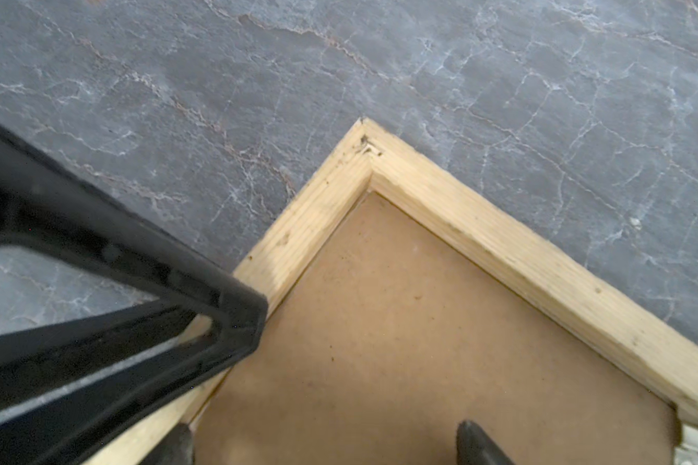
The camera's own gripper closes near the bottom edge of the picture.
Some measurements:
Relative to the gripper, the brown backing at (401, 347) is on the right.
For the fingertips to be even with the brown backing at (401, 347), the arm must advance 22 mm.
In the eye-in-hand camera, the up/down gap between the gripper's aim and the brown backing at (401, 347) is 12 mm up.
